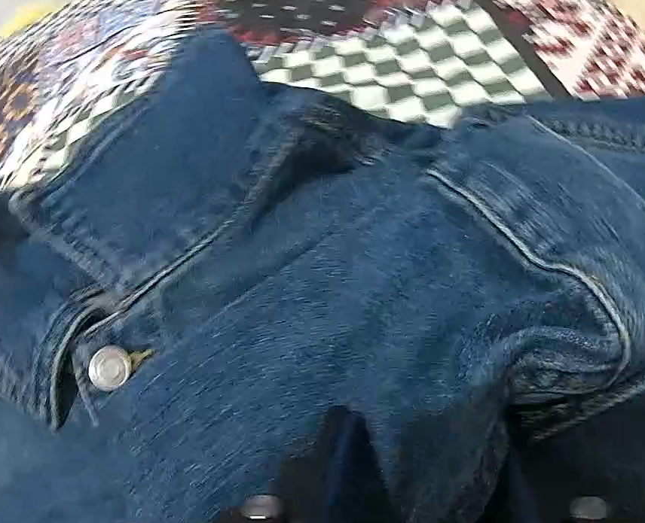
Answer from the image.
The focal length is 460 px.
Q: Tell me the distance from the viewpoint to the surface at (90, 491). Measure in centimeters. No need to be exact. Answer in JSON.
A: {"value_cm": 15}
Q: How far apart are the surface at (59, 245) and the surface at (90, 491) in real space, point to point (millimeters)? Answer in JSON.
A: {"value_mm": 100}
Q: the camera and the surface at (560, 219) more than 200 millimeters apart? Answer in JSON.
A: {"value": false}
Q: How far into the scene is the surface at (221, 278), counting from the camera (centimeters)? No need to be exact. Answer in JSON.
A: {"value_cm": 17}
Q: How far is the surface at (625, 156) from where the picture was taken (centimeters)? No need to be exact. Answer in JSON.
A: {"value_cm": 14}
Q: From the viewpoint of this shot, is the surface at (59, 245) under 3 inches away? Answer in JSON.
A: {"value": false}
